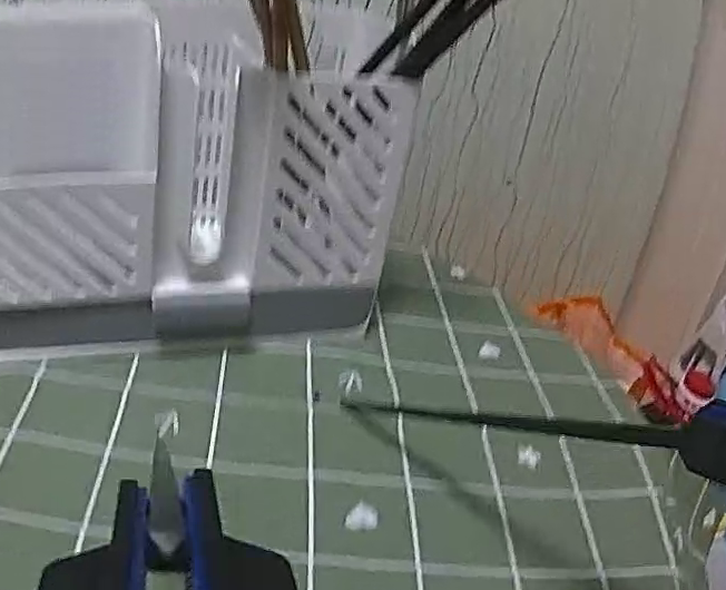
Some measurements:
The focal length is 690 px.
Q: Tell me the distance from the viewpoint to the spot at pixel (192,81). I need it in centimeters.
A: Roughly 29.3 cm from the viewpoint.
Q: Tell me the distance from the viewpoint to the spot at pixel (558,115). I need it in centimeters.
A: Roughly 84.0 cm from the viewpoint.
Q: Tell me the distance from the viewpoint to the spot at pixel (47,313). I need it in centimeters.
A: Roughly 32.3 cm from the viewpoint.
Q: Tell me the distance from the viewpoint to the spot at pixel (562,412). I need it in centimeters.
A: Roughly 39.6 cm from the viewpoint.
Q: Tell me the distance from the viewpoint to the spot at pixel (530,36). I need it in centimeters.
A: Roughly 78.0 cm from the viewpoint.
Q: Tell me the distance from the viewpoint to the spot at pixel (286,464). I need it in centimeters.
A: Roughly 31.5 cm from the viewpoint.
